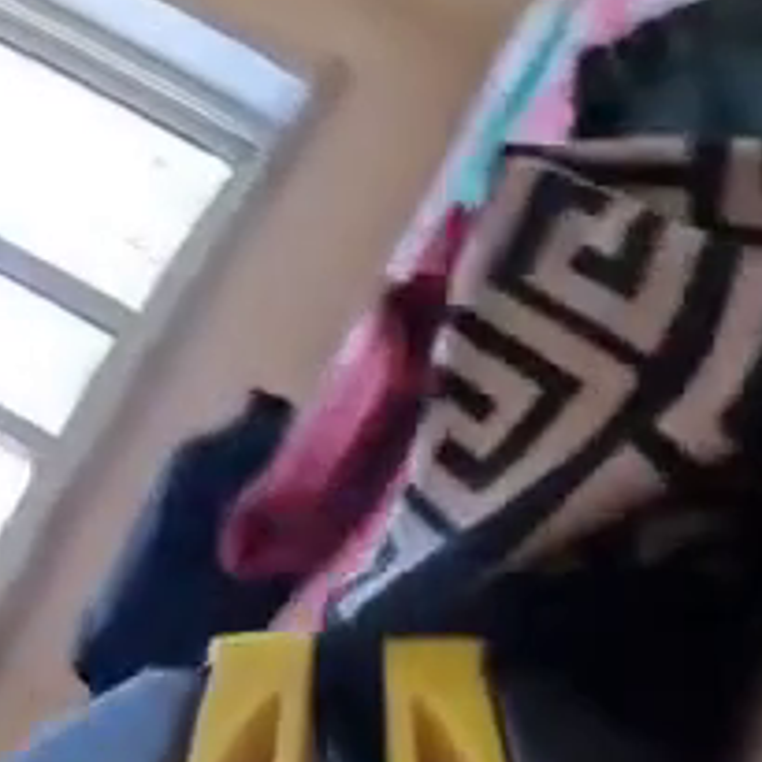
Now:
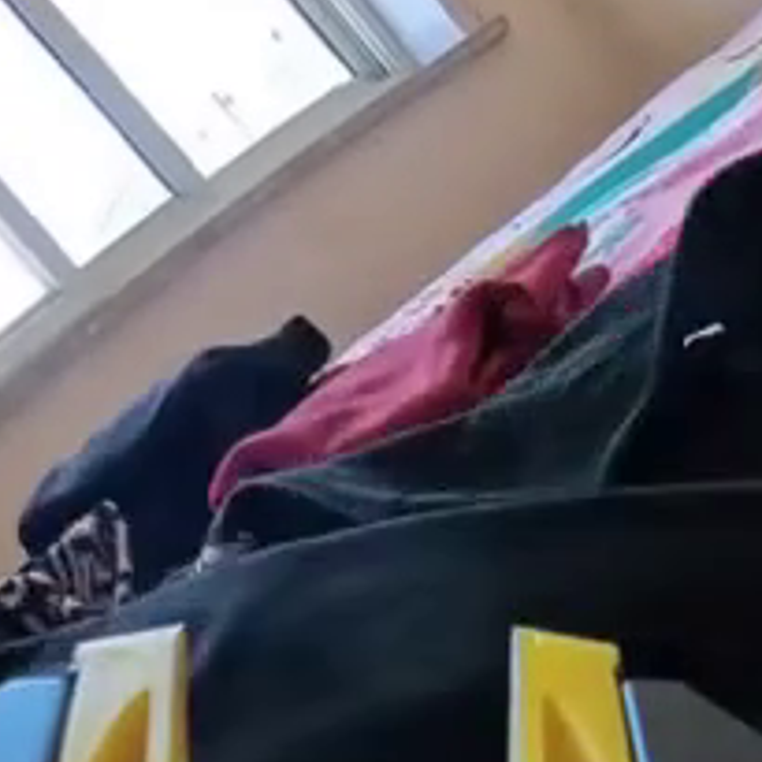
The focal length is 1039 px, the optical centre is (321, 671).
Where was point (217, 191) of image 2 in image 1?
[150, 318]
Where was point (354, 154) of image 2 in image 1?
[256, 235]
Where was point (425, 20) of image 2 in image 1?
[273, 87]
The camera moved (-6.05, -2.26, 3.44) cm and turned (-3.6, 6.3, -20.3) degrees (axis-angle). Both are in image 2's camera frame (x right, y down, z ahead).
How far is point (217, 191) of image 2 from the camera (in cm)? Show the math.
In image 1: (150, 318)
Lens distortion: too large to triangulate
Estimated depth ≈ 164.4 cm
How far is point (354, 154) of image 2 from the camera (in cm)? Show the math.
In image 1: (256, 235)
Lens distortion: too large to triangulate
Estimated depth ≈ 155.2 cm
